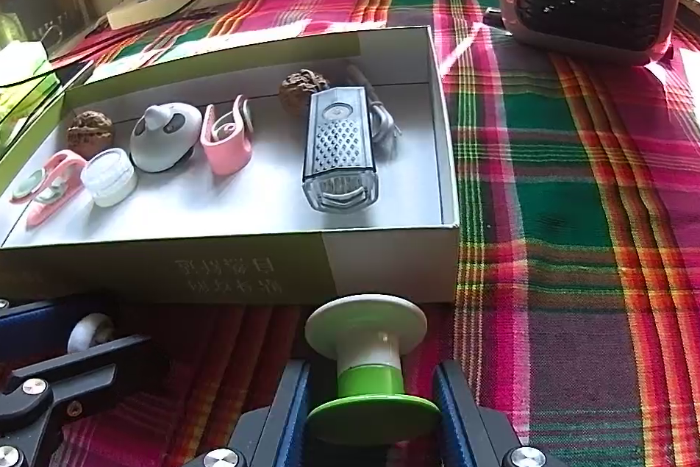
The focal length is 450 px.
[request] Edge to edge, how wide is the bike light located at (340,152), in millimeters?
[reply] Approximately 26 mm
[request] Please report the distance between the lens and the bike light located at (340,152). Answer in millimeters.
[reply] Approximately 166 mm
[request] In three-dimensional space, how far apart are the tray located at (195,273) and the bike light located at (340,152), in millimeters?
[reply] Approximately 69 mm
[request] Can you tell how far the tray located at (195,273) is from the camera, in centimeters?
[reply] Approximately 14.0 cm
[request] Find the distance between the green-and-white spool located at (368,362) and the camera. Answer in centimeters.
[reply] Approximately 11.1 cm
